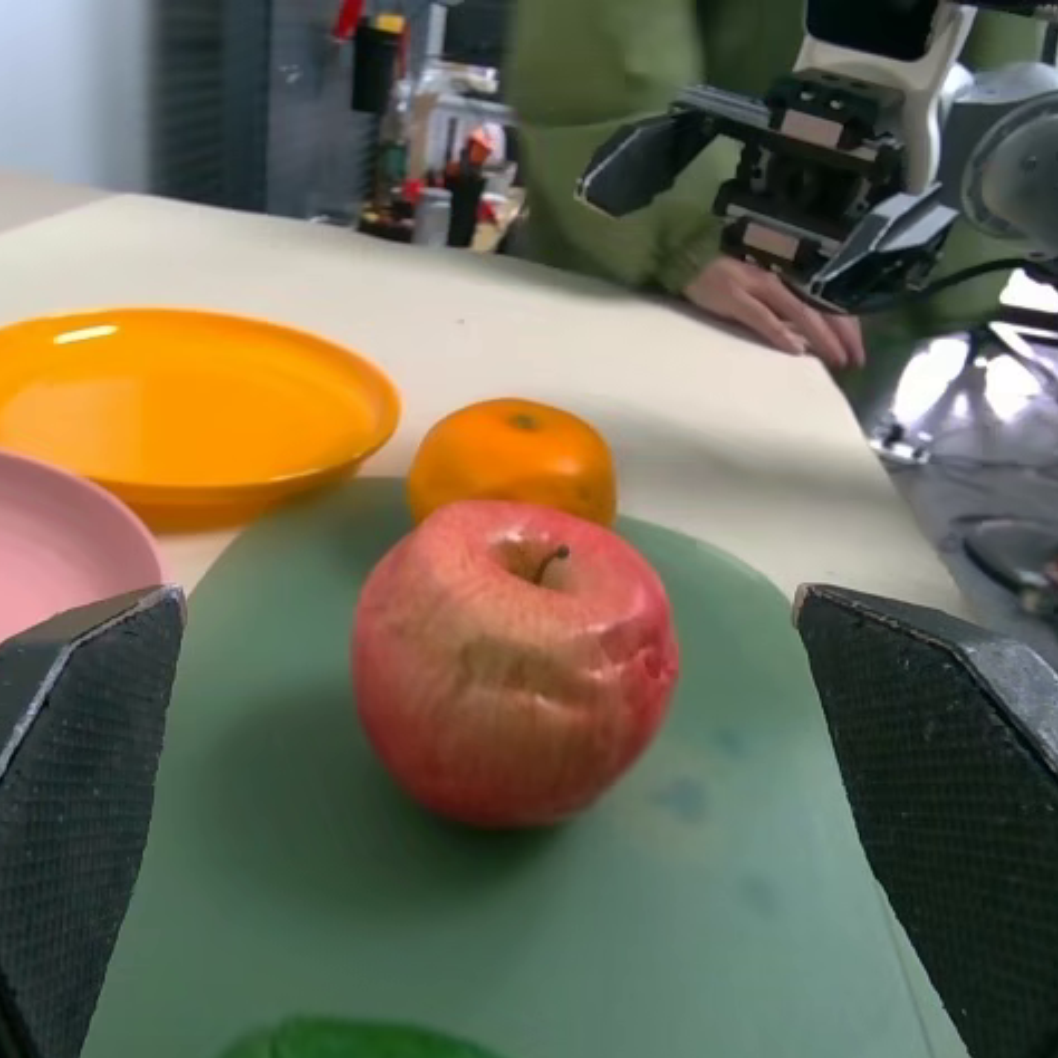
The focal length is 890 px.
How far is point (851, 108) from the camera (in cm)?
27.4
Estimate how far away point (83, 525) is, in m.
0.293
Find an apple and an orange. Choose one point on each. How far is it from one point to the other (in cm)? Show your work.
Apple: pixel (512, 635), depth ≈ 18.7 cm
Orange: pixel (507, 447), depth ≈ 29.9 cm
Difference in the image plane ≈ 5.3 cm
Depth difference = 29.9 − 18.7 = 11.2 cm
Straight-line distance = √(difference in the image plane² + depth difference²) = √(5.3² + 11.2²) = 12.4 cm
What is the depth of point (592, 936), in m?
0.199
